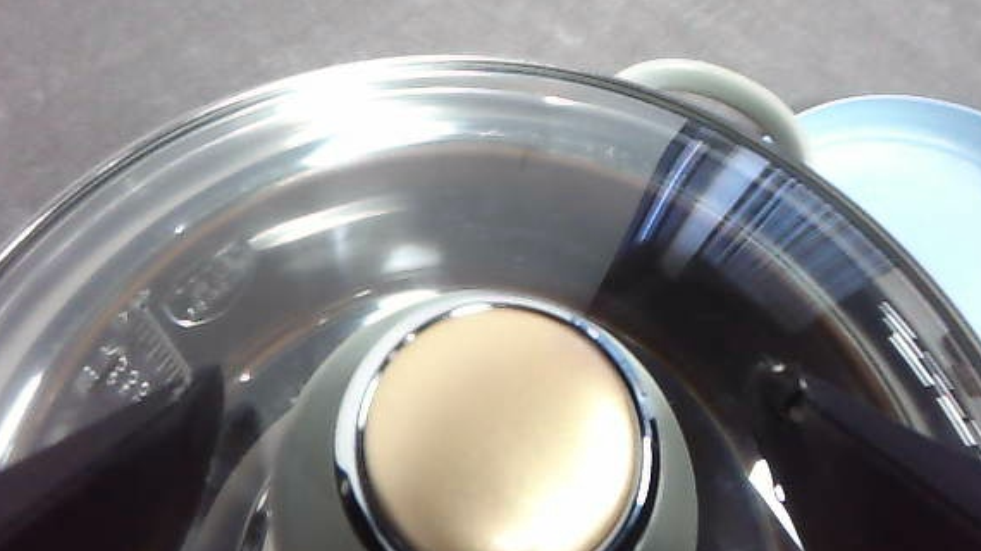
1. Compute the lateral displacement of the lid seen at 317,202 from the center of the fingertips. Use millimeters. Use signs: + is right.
-44
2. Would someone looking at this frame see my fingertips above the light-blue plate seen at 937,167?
no
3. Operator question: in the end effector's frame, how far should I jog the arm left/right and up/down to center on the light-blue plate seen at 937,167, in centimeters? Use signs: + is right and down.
(21.6, 3.4)
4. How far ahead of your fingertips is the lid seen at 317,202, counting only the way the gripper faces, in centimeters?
7.7
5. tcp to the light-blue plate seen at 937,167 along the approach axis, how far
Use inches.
9.9
